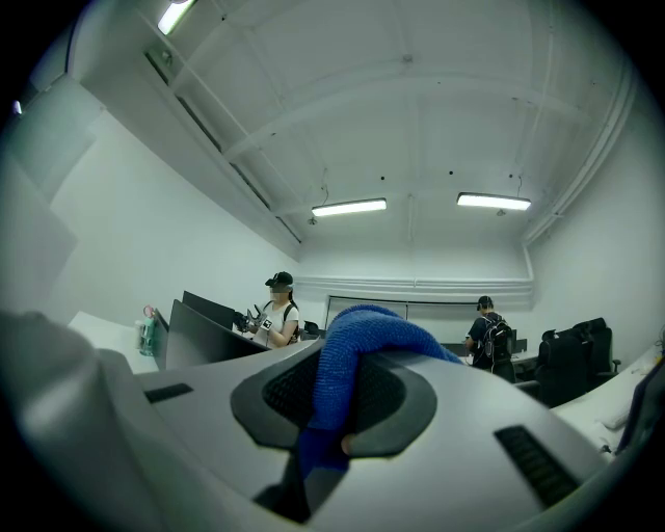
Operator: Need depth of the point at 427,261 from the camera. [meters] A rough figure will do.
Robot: 2.82 meters
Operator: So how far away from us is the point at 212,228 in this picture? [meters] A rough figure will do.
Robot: 1.92 meters
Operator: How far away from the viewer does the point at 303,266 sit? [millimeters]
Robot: 3872 millimeters
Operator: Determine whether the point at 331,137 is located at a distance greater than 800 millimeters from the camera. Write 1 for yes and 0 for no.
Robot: 1
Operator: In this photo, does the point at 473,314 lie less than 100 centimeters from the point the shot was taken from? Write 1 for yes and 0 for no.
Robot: 0
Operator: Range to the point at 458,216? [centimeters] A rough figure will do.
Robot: 244 centimeters
